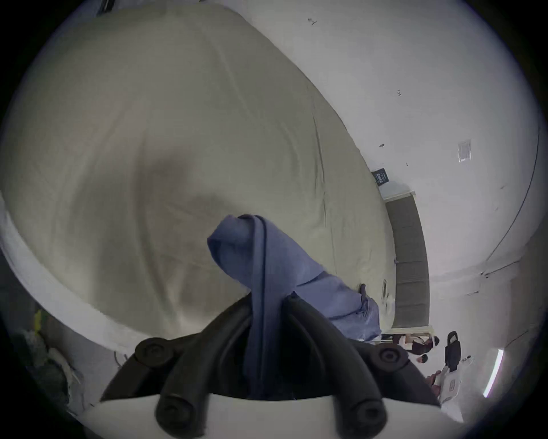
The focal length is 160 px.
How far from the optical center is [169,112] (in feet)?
0.466

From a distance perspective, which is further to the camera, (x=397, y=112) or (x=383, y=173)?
(x=383, y=173)

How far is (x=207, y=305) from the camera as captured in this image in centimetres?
13.9

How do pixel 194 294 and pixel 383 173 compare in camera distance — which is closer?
pixel 194 294

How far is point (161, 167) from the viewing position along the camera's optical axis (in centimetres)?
13.3

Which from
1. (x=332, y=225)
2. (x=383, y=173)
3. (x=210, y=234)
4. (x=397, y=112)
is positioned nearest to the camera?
(x=210, y=234)

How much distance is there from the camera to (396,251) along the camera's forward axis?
103.3 centimetres

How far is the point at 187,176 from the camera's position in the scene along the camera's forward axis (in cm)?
15.3

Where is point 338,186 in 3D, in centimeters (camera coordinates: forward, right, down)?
(44.9, 19.0, -10.0)

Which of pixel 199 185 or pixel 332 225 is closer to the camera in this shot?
pixel 199 185

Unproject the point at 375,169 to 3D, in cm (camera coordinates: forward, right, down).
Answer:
(116.9, 86.0, -42.9)

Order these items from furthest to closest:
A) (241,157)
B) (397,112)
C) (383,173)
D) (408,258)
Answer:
(383,173) → (408,258) → (397,112) → (241,157)

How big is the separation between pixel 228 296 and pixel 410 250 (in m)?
1.364

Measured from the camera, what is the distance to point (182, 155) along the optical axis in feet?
0.497

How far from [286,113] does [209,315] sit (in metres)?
0.412

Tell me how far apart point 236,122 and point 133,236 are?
0.681ft

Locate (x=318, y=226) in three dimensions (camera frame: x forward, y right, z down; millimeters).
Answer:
(313, 86, 12)

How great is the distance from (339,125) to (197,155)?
89.1cm

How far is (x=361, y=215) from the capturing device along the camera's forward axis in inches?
22.65

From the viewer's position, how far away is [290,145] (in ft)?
1.001

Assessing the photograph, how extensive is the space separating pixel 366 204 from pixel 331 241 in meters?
0.471

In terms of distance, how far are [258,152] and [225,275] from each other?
0.594 ft

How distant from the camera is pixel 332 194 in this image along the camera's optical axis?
397mm
